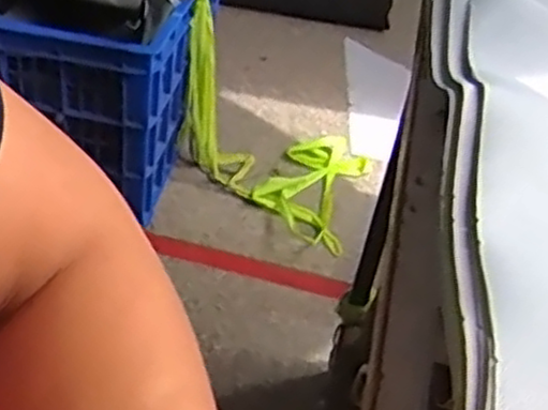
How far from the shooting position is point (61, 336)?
0.248 metres

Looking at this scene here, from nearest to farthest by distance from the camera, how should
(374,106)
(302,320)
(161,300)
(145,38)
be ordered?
(161,300) < (145,38) < (302,320) < (374,106)

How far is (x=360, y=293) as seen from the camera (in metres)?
1.196

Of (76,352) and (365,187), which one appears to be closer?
(76,352)

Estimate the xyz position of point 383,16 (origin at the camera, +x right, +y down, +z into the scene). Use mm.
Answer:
(341, -594, 2488)

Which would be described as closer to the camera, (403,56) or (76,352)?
(76,352)

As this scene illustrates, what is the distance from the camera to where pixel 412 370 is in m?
0.418

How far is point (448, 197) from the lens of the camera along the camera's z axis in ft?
1.470

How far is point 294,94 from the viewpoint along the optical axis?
201.7 cm

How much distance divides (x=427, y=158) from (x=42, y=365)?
1.310ft

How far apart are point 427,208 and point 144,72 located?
2.945ft

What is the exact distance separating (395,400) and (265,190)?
4.199 ft

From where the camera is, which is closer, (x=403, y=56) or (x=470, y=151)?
(x=470, y=151)

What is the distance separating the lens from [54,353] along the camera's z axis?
0.816 ft

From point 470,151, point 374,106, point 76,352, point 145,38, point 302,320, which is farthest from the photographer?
point 374,106

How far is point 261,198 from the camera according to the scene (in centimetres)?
167.1

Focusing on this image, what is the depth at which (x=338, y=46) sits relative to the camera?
225.4 cm

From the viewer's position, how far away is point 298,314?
4.800 ft

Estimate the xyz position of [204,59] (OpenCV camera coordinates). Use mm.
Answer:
(-141, -295, 1560)

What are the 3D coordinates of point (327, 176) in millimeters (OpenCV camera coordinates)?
(116, -64, 1733)

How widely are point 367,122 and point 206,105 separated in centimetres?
53.1

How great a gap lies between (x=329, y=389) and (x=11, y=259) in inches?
43.43

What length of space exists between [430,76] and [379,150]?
1.316m
